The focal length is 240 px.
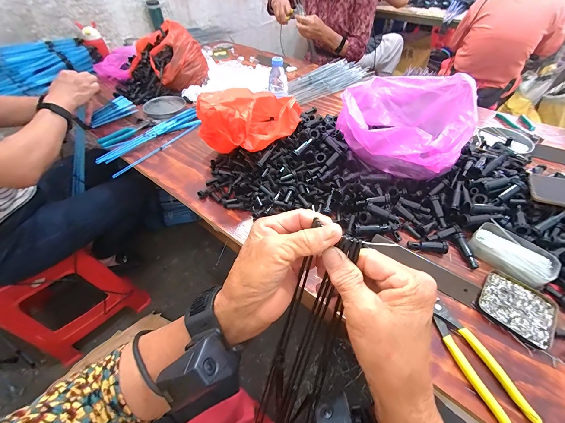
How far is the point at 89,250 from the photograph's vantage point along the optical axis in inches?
32.84

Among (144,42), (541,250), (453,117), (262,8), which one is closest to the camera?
(541,250)

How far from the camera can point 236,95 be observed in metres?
0.521

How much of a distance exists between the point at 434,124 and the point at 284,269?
1.785ft

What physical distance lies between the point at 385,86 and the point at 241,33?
1581mm

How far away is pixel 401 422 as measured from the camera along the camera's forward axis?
167 millimetres

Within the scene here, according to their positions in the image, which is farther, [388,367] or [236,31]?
[236,31]

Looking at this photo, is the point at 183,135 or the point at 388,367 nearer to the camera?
the point at 388,367

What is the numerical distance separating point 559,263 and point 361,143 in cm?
38.6

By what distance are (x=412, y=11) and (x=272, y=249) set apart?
6.919 feet

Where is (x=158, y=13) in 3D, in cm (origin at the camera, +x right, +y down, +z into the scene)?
(-62.4, -99.7, 123.1)

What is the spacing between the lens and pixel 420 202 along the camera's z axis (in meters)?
0.515

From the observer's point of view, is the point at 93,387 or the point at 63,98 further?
the point at 63,98

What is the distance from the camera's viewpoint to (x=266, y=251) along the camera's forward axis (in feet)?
0.644

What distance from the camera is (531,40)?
1.100 m

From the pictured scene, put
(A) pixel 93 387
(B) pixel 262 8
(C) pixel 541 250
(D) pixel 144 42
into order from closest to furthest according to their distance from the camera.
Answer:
(A) pixel 93 387 < (C) pixel 541 250 < (D) pixel 144 42 < (B) pixel 262 8

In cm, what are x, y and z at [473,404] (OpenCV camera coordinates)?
(24.7, 25.0, 31.7)

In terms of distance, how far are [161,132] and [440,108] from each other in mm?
727

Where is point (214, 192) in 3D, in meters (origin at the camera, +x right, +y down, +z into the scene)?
(-0.155, -0.044, 0.561)

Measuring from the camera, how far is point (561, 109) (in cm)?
135.2

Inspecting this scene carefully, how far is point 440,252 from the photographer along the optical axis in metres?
0.458

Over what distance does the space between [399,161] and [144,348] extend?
1.674ft

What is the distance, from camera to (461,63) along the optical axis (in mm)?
1267
